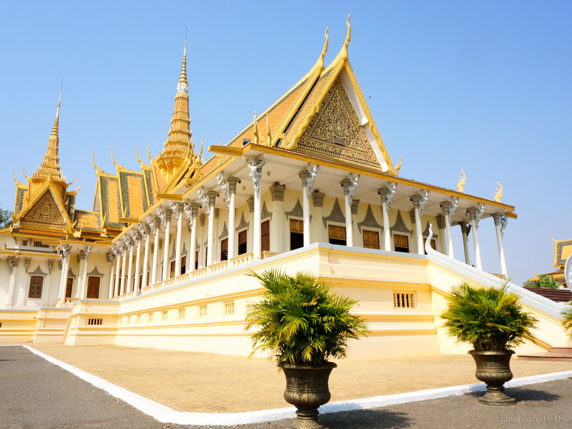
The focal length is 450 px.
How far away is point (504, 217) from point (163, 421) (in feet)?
69.6

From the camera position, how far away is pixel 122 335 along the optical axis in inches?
893

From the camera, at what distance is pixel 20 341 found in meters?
28.1

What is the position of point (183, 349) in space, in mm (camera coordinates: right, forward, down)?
(-3628, 15862, 4781)

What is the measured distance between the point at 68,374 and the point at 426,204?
55.3 feet

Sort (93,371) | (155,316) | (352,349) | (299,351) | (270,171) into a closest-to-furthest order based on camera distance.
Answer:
(299,351) < (93,371) < (352,349) < (270,171) < (155,316)

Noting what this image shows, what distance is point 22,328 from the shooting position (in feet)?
94.6

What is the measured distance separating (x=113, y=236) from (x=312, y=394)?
107 feet

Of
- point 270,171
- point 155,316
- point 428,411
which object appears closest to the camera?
point 428,411

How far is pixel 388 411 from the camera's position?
4.39 metres

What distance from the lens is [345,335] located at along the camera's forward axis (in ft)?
12.9

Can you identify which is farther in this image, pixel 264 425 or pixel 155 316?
pixel 155 316

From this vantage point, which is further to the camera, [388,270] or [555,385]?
[388,270]

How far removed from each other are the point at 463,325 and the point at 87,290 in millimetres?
32712

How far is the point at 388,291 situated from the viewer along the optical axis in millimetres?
11639

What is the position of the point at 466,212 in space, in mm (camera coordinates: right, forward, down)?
(8830, 21853, -79)

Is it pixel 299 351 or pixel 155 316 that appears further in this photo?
pixel 155 316

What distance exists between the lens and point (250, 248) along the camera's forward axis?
18.3 metres

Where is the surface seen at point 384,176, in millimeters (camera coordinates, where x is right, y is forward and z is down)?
(3719, 16872, -1444)

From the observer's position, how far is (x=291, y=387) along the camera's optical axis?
377cm

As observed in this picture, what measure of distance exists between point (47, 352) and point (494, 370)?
14.4 m

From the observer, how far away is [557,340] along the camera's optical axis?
9.64 metres

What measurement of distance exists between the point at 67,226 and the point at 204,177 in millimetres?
23175
